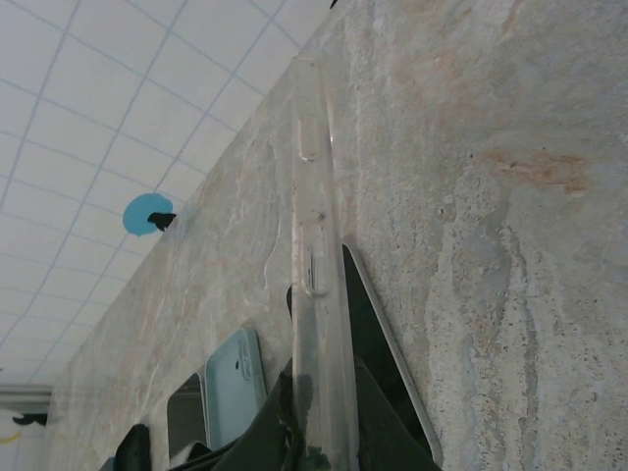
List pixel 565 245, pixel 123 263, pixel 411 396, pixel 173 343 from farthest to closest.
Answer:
pixel 123 263, pixel 173 343, pixel 411 396, pixel 565 245

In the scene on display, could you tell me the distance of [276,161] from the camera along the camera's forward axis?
0.385 metres

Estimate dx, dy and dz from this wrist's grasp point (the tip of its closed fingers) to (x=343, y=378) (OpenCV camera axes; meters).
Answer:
(0.003, -0.007, -0.020)

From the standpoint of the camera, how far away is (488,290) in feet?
0.635

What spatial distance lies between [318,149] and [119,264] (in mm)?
606

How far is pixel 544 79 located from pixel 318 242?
0.186 m

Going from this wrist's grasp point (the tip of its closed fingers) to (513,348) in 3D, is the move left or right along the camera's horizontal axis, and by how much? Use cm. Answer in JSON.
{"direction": "right", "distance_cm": 8.9}

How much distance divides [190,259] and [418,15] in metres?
0.352

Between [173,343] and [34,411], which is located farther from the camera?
[34,411]

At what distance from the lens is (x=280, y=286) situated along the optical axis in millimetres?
321

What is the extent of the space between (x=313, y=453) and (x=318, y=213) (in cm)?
5.2

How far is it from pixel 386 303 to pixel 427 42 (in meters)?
0.189

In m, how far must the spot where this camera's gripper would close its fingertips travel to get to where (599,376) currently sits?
0.126

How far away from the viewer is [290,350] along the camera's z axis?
0.947ft

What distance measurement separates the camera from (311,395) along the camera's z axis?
0.073 m

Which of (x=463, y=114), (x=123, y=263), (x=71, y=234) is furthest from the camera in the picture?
(x=123, y=263)

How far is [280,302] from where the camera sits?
1.033ft

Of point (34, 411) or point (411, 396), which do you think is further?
point (34, 411)

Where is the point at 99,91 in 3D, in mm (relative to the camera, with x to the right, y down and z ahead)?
(-239, -158, 416)

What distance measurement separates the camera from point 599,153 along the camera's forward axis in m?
0.174

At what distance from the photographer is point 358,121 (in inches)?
12.13

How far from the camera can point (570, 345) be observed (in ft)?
0.530

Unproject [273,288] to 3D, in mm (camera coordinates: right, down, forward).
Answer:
(-38, 45, 327)

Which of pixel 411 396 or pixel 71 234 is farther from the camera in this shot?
pixel 71 234

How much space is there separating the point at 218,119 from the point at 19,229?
317mm

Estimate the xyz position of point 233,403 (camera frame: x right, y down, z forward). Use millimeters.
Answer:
(-71, 141, 320)

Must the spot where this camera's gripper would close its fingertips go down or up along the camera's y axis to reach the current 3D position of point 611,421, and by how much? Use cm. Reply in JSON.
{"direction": "down", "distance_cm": 3.6}
